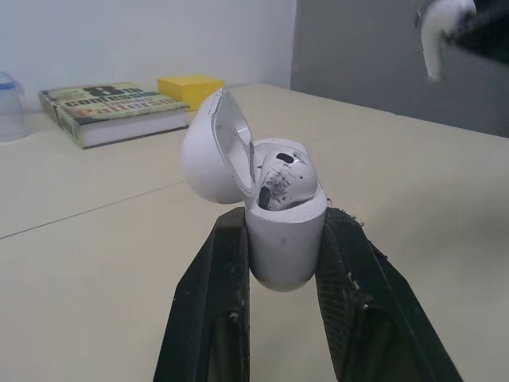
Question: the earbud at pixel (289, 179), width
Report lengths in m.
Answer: approx. 0.014 m

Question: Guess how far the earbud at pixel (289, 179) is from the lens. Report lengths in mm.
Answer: approx. 72 mm

